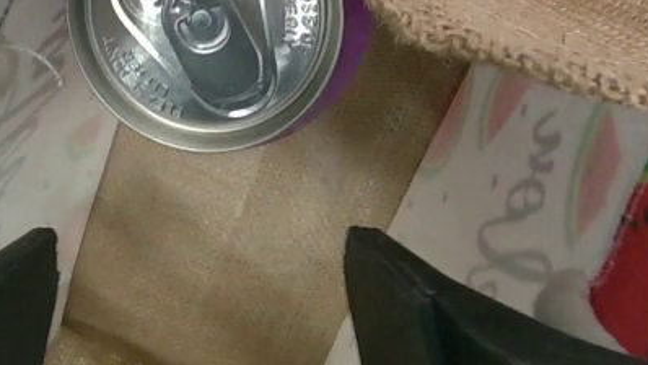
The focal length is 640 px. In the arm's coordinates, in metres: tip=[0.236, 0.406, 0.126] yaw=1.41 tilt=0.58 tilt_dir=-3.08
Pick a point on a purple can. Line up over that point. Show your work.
Purple can: at (218, 38)
Going straight down, the gripper lands at: (248, 124)
Error right in the picture ≈ 0.006 m (measured parallel to the ground, though from here the point appears left of the landing spot)
Error up in the picture ≈ 0.048 m
Picture right, in the arm's axes = (cos(yaw), sin(yaw)) = (cos(1.41), sin(1.41)) = (0.160, 0.987)
Picture up, in the arm's axes = (-sin(yaw), cos(yaw)) = (-0.987, 0.160)
Move = error right × picture right + error up × picture up = 0.006 × (0.160, 0.987) + 0.048 × (-0.987, 0.160) = (-0.046, 0.014) m
New position = tip + move = (0.236, 0.406) + (-0.046, 0.014) = (0.190, 0.420) m
Distance to move = √((-0.046)² + 0.014²) = 0.048 m
Lined up to begin with (within 0.02 m)? 0.048 ≥ 0.02, so no
